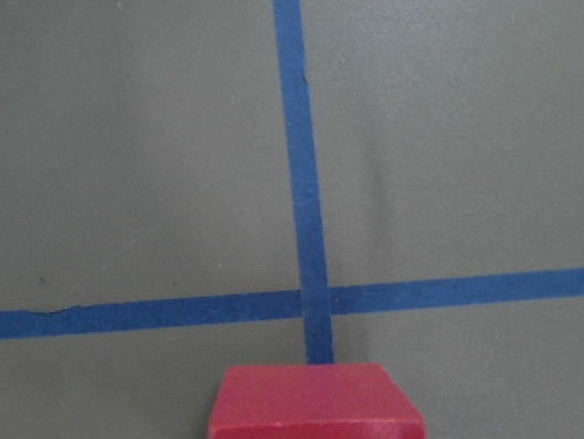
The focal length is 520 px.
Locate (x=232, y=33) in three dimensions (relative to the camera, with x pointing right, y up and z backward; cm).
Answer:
(-2.2, 6.9, -19.0)

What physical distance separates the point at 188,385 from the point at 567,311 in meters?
0.138

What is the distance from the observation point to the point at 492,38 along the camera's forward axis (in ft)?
0.635

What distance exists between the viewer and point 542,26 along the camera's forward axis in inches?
7.66

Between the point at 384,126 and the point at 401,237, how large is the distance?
0.041m

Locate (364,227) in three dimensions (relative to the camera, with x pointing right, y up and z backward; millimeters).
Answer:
(26, -3, -188)

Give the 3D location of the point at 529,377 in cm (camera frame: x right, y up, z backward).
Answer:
(8.4, -5.6, -18.7)

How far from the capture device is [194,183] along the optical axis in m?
0.186

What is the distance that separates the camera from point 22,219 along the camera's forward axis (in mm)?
183

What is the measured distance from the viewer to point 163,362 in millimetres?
182

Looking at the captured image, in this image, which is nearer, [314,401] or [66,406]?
[314,401]

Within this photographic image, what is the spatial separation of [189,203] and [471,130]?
106 millimetres

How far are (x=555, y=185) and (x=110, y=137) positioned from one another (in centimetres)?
16.3

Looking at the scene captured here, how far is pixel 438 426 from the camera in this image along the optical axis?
0.184m

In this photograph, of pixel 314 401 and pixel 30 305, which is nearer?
pixel 314 401

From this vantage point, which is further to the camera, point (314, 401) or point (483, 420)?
point (483, 420)

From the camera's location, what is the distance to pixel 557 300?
0.619ft

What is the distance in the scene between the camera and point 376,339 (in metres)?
0.185

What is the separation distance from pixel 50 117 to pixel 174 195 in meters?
0.054

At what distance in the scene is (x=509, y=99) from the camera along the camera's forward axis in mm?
192

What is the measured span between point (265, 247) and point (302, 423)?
0.075 m
